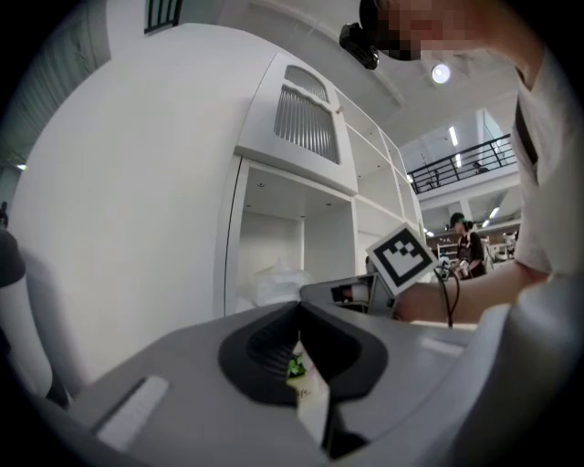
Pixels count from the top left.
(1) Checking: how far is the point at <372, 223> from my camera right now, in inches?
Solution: ~23.0 in
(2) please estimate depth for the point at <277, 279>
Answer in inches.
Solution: ~8.5 in
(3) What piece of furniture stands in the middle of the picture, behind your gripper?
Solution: A white cabinet
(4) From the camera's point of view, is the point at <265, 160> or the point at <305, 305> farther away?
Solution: the point at <265, 160>
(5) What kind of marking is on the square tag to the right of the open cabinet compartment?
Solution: A black and white fiducial marker pattern
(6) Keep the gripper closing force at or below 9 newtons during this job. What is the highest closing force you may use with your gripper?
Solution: The highest closing force I may use is 9 newtons.
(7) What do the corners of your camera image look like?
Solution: Dark, with black vignetting
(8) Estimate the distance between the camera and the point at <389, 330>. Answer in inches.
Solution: ~1.9 in
